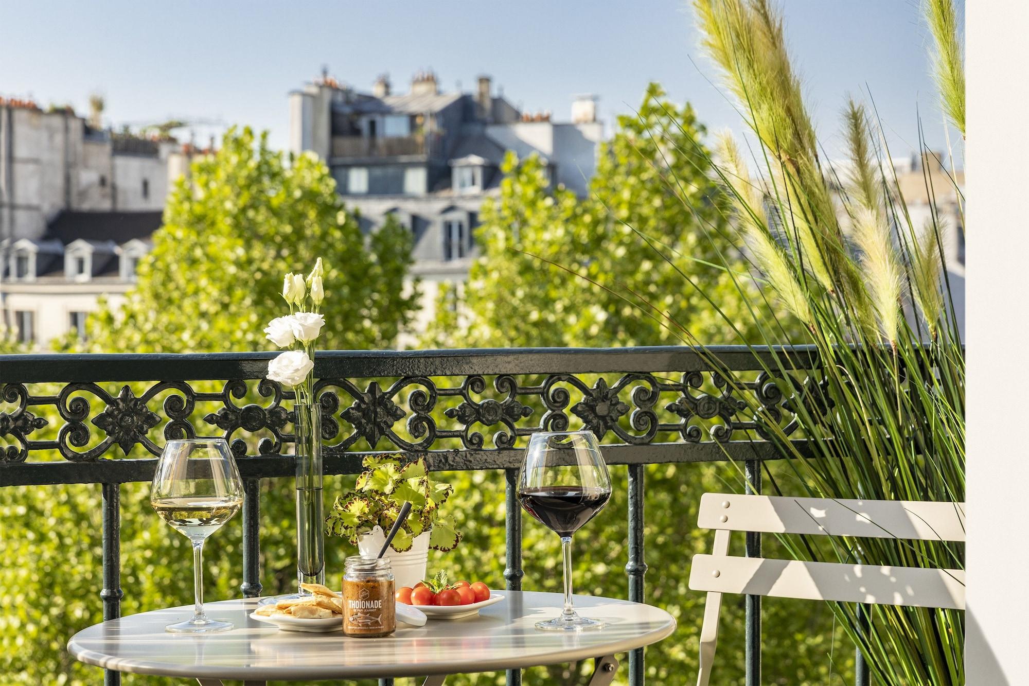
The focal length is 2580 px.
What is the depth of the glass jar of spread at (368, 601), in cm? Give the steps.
Opposite edges: (369, 556), (368, 637)
Actual span: about 8.7 cm
Span in the image = sqrt((369 - 368)^2 + (637 - 556)^2) = 81 px
Distance = focal length * actual span / span in the image = 2580 * 8.7 / 81 = 277.1 cm
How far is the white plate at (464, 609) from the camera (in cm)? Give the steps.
Opposite edges: (422, 612), (504, 598)
Actual span: about 9.2 cm
Span in the image = sqrt((504 - 422)^2 + (612 - 598)^2) = 83 px
Distance = focal length * actual span / span in the image = 2580 * 9.2 / 83 = 286.0 cm
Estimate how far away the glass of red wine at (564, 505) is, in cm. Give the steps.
Opposite edges: (564, 431), (564, 631)
Actual span: about 22.3 cm
Span in the image = 631 - 431 = 200 px
Distance = focal length * actual span / span in the image = 2580 * 22.3 / 200 = 287.7 cm
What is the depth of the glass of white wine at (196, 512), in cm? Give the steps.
Opposite edges: (196, 438), (196, 632)
Actual span: about 21.3 cm
Span in the image = 632 - 438 = 194 px
Distance = focal length * actual span / span in the image = 2580 * 21.3 / 194 = 283.3 cm
